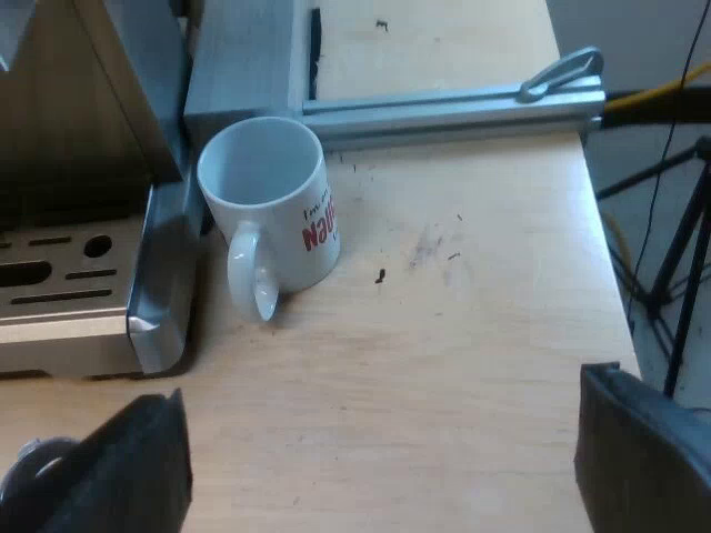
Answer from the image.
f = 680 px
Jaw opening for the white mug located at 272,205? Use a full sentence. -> From the image, the width of the white mug located at 272,205 is estimated at 7.5 cm.
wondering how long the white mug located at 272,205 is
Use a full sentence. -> Judging from the image, the white mug located at 272,205 is about 12.2 cm long.
